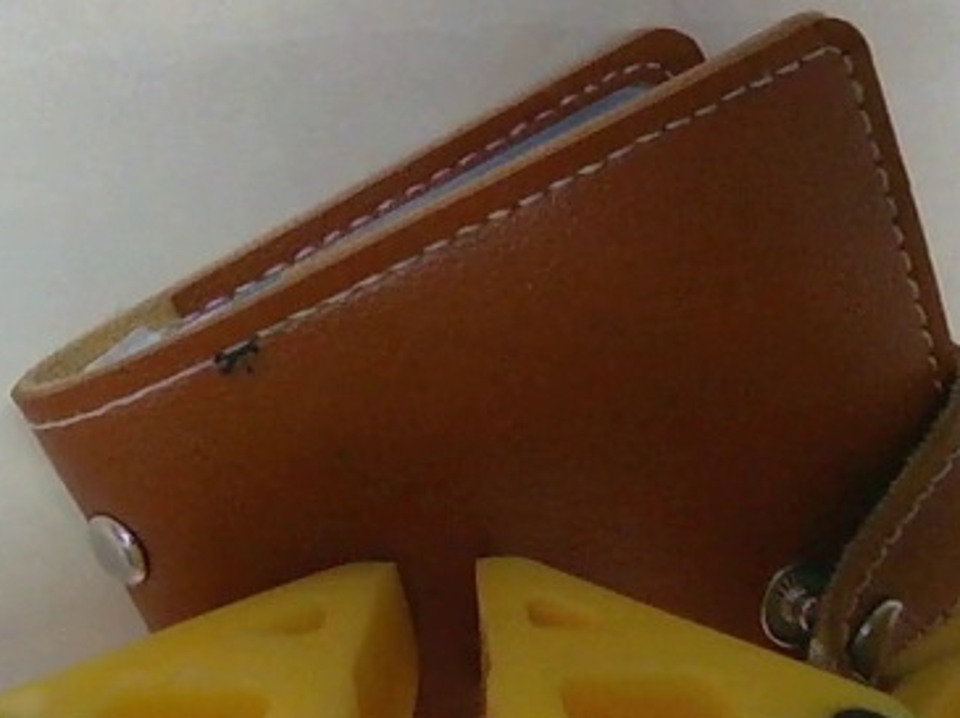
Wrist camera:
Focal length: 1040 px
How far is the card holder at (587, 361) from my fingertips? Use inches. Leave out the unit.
1.1
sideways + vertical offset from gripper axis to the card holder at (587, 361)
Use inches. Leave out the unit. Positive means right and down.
[0.6, -0.8]
